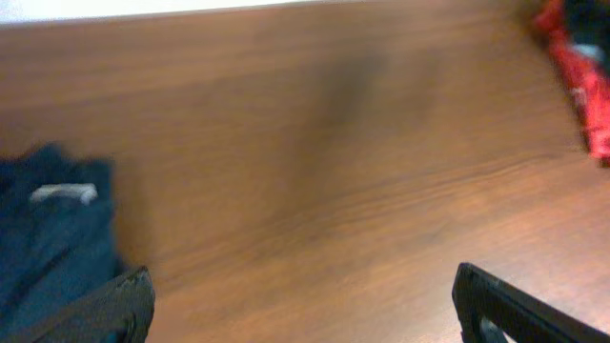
> How far are you from the dark cloth at column 58, row 252? Measure from the fingertips. In inches, please. Just the number.
11.7
